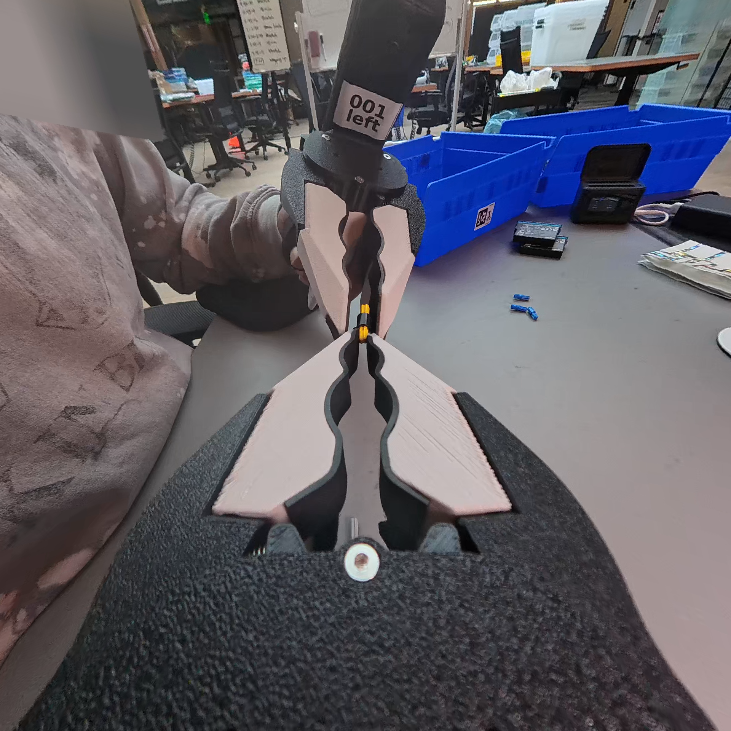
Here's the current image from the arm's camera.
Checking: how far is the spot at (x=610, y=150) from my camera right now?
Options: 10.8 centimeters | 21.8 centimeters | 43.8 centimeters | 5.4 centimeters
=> 43.8 centimeters
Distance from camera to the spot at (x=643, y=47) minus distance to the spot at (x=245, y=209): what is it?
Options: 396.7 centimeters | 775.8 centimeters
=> 396.7 centimeters
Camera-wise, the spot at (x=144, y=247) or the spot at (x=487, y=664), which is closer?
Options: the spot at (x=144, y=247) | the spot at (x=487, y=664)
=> the spot at (x=487, y=664)
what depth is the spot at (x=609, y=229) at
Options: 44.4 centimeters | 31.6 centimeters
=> 44.4 centimeters
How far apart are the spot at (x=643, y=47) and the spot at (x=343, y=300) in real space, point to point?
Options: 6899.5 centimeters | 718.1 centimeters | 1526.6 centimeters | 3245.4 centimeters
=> 718.1 centimeters
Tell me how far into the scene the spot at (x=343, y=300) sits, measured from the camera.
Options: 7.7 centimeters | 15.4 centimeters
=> 15.4 centimeters
